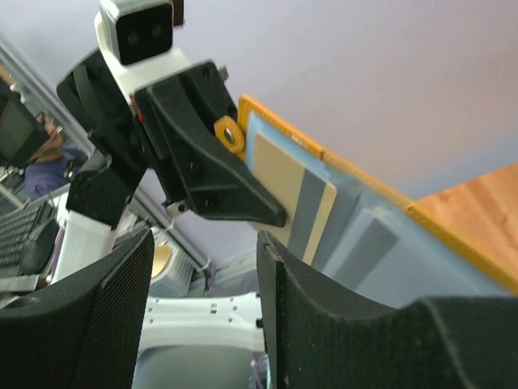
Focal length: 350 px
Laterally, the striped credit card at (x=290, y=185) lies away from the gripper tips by 43 millimetres right.
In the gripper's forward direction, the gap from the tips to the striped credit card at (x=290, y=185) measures 38 millimetres.
